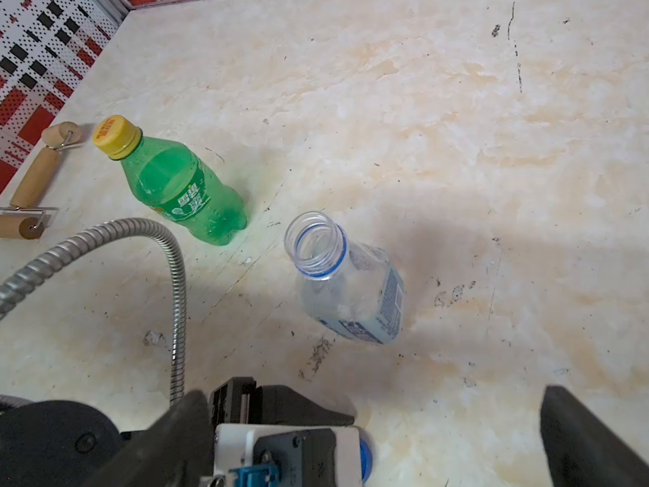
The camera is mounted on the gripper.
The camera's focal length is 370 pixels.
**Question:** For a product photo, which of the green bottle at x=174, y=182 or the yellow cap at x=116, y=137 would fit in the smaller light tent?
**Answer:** The yellow cap.

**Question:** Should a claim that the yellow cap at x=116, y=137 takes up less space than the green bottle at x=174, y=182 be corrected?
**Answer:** No.

